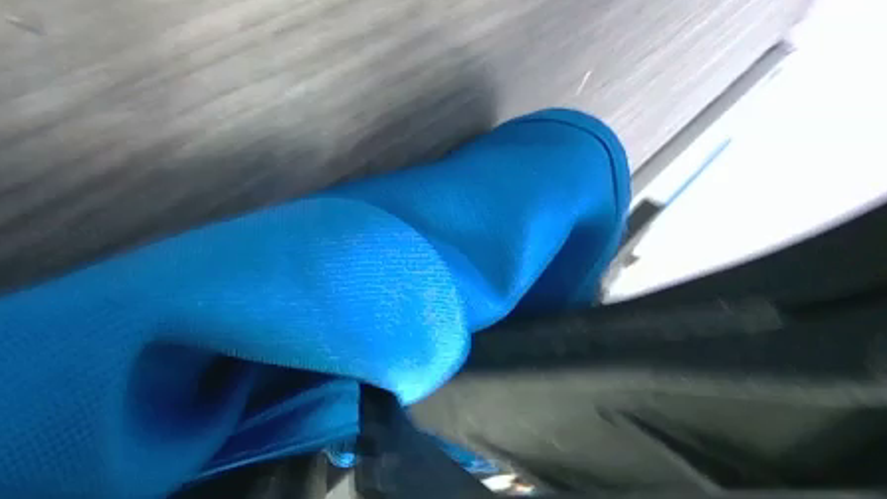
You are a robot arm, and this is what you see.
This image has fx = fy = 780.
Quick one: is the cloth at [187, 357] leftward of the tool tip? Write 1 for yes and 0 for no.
1
